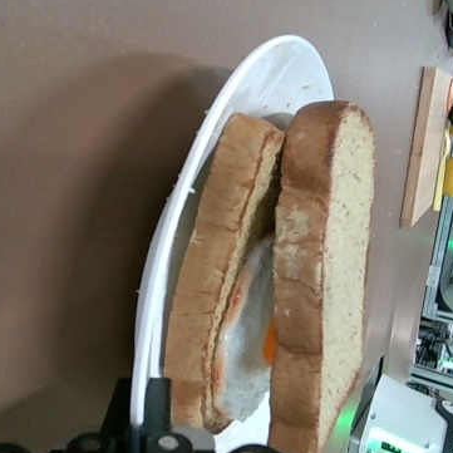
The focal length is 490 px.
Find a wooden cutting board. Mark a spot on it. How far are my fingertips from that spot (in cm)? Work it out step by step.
Where the fingertips would meet: pixel (141, 406), depth ≈ 16.4 cm
Wooden cutting board: pixel (437, 88), depth ≈ 73.0 cm
Ahead = object depth - fingertip depth = 73.0 - 16.4 = 56.6 cm
Right of the fingertips ≈ 41.1 cm
Down from the fingertips ≈ -26.5 cm
Straight-line distance = √(ahead² + right² + down²) = √(56.6² + 41.1² + (-26.5)²) = 74.8 cm
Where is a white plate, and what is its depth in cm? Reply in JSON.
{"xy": [281, 78], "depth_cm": 18.7}
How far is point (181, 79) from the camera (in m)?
0.192
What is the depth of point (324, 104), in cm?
16.9
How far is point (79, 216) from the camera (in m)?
0.156
